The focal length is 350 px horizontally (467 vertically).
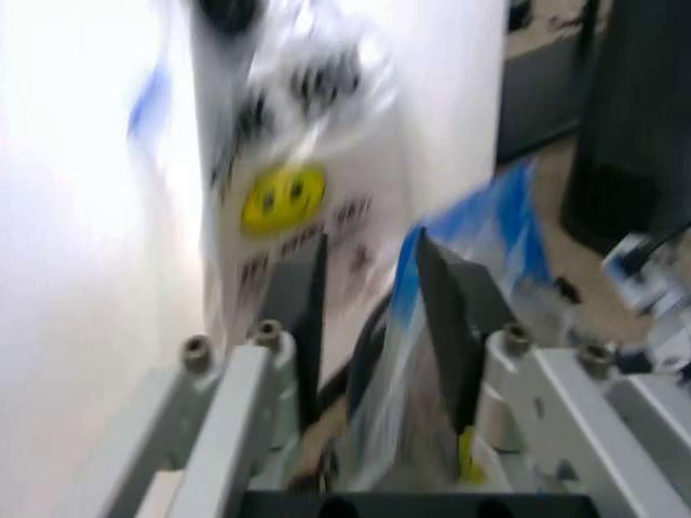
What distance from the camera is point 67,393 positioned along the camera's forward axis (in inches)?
14.87

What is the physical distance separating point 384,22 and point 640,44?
0.48 m

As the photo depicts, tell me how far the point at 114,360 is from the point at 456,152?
59.8cm

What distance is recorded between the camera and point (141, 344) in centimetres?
41.1

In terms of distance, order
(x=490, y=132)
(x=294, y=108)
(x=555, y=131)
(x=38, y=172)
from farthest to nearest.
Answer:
1. (x=555, y=131)
2. (x=490, y=132)
3. (x=294, y=108)
4. (x=38, y=172)

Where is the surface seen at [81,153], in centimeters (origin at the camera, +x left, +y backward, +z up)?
(23.7, -31.5, 7.4)

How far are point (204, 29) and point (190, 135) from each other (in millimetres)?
78

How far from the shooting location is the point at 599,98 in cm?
69.3

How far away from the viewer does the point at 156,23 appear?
316mm

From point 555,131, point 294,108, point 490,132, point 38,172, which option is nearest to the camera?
point 38,172

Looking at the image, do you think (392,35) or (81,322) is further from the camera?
(392,35)

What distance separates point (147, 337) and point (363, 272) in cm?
29.3

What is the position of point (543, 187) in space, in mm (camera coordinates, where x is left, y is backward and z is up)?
(-555, -969, 158)

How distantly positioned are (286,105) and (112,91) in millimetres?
163

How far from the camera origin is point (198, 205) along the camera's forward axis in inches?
11.72

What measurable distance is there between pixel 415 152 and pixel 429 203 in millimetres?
99

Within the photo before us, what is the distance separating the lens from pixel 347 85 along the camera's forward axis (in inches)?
15.61

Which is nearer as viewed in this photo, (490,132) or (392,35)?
(392,35)

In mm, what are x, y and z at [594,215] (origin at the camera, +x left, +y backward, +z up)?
(-554, -770, 79)

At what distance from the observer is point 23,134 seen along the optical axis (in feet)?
0.94

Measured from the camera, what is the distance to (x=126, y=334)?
1.297 ft

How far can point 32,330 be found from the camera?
0.34 meters
